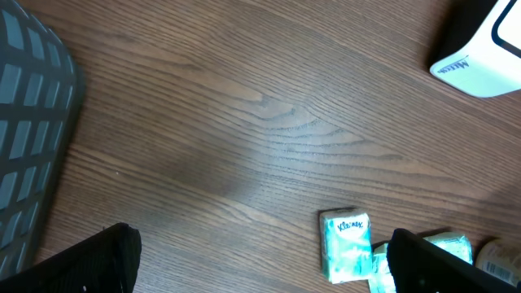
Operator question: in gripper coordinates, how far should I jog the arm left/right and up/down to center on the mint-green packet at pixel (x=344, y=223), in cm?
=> The gripper should go 9.0 cm to the right and 12.7 cm down.
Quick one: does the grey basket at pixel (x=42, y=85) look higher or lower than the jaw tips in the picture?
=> The grey basket at pixel (x=42, y=85) is higher in the picture.
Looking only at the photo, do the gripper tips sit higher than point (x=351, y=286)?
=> Yes.
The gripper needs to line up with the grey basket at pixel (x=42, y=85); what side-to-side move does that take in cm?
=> 15.4 cm to the left, roughly.
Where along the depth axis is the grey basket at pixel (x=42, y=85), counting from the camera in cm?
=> Somewhere near 18.4 cm.
